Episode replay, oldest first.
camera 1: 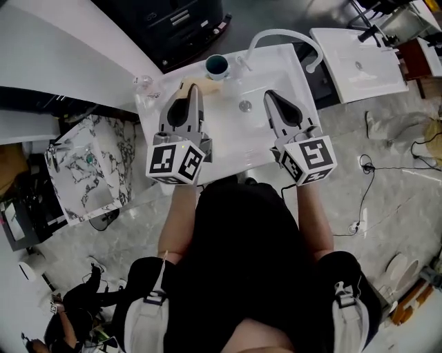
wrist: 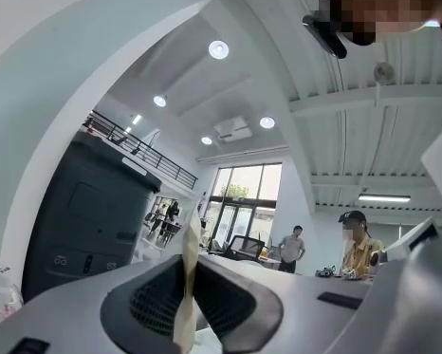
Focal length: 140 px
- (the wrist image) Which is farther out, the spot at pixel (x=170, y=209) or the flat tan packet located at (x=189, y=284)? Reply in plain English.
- I'd go with the spot at pixel (x=170, y=209).
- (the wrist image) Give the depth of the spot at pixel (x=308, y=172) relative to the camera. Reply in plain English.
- It's roughly 2.68 m from the lens.
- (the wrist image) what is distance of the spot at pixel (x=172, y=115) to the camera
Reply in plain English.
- 6.00 m, roughly.
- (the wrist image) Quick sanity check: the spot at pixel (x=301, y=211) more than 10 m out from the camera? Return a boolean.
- False
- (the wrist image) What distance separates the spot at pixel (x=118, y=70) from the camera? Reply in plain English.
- Looks like 0.31 m.
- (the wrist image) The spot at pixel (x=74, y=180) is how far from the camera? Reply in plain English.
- That's 0.32 m.
